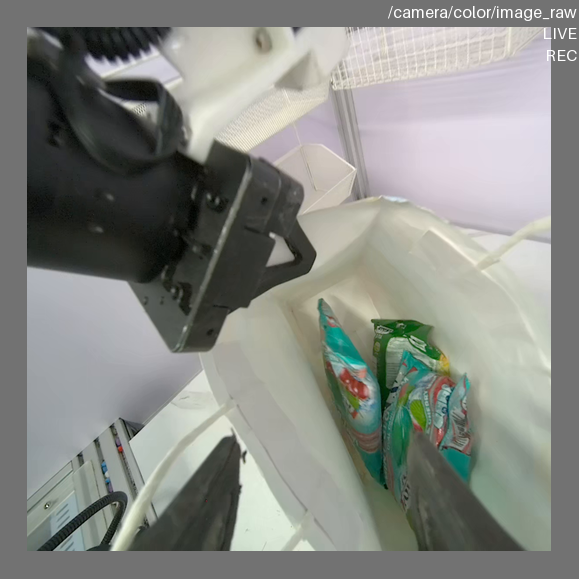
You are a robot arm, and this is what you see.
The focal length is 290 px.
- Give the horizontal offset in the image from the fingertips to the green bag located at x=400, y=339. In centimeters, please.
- Roughly 7.7cm to the right.
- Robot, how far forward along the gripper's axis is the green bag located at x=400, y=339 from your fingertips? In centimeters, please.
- The green bag located at x=400, y=339 is 15.7cm ahead.
